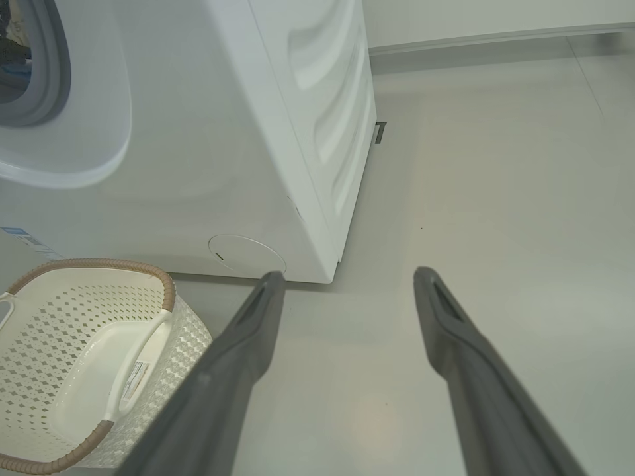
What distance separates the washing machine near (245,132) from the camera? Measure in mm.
In camera coordinates, the washing machine near (245,132) has a depth of 284mm.

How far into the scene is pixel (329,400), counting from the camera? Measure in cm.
Pixel (329,400) appears at a camera distance of 40.1cm.

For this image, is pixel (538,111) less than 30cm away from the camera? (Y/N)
N.

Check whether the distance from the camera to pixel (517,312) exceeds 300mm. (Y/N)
Y.

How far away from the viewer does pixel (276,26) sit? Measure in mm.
The estimated depth of pixel (276,26) from the camera is 290mm.

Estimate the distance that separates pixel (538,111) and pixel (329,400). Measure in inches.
The real-world distance between pixel (538,111) and pixel (329,400) is approximately 26.0in.

